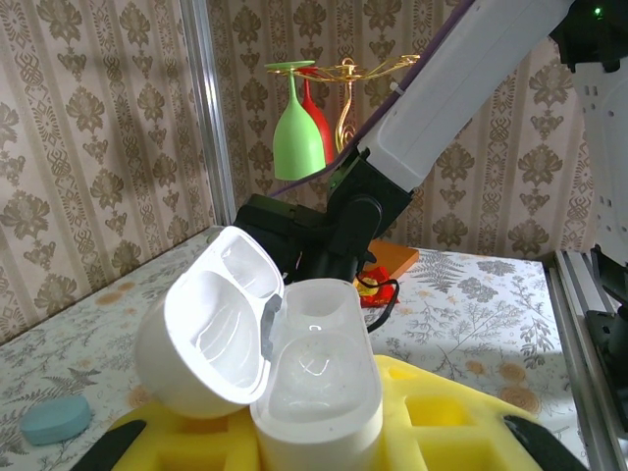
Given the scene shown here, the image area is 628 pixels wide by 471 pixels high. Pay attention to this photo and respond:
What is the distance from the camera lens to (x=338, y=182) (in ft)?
1.090

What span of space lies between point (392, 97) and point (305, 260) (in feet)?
0.527

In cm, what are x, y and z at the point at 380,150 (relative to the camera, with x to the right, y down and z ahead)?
(5.0, -6.9, 30.6)

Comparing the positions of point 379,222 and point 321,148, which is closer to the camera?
point 379,222

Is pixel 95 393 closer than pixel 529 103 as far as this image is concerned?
Yes

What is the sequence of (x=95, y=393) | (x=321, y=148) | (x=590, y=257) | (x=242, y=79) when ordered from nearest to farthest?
(x=95, y=393) < (x=321, y=148) < (x=590, y=257) < (x=242, y=79)

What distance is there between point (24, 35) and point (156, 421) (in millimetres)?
685

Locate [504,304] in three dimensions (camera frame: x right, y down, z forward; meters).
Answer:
(0.271, 0.099, 0.550)

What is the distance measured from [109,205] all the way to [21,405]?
360 millimetres

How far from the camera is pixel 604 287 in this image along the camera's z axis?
0.400m

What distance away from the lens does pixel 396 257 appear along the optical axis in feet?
2.225

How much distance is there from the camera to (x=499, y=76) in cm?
28.9

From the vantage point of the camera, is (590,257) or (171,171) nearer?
(590,257)

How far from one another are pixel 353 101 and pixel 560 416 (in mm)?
601

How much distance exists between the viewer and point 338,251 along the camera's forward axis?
1.061 feet

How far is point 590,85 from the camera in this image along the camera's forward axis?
1.023ft

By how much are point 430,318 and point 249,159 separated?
1.854 feet

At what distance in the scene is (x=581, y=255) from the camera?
0.670 m

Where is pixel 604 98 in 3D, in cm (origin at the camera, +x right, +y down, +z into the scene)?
(23.0, -11.0, 30.3)

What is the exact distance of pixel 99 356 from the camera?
495 millimetres

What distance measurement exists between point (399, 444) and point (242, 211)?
29.8cm

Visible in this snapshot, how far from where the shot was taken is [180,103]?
2.661ft

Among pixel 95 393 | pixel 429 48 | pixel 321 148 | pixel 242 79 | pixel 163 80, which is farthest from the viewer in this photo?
pixel 242 79
